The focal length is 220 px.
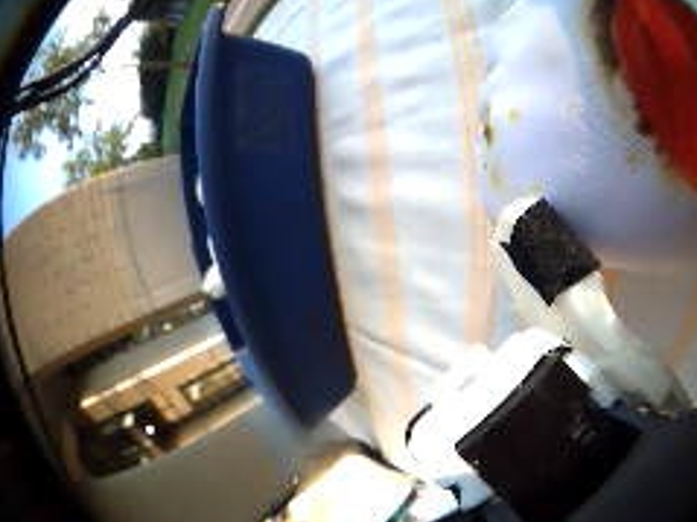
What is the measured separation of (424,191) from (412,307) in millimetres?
82

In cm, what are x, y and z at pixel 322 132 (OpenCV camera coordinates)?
(-2.5, -10.4, 16.3)

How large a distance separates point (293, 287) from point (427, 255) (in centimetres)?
10.2

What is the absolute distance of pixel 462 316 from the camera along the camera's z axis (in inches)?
4.81

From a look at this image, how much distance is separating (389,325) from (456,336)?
0.06m

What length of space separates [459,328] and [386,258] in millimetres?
69

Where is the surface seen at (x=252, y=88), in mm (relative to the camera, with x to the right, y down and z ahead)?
(-67, -107, 112)

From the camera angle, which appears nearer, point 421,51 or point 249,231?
point 421,51

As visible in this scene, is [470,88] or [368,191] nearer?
[470,88]

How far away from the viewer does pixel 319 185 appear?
0.18 meters

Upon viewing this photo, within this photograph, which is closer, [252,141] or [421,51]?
[421,51]

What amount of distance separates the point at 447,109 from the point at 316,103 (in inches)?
4.70

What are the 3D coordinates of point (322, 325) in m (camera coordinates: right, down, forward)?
(-0.025, 0.058, 0.198)

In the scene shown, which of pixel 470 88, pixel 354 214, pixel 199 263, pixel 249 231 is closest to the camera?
pixel 470 88

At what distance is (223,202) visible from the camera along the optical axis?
0.12m

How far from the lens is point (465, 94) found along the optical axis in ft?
0.26

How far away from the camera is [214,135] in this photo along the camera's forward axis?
0.338ft

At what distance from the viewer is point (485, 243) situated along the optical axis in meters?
0.10

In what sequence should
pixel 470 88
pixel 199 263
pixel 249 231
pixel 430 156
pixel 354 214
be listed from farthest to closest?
pixel 199 263
pixel 354 214
pixel 249 231
pixel 430 156
pixel 470 88

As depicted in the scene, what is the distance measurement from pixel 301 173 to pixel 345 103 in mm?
61

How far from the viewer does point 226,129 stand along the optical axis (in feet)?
0.35

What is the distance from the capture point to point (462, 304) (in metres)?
0.12

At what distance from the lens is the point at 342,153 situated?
15.4 cm
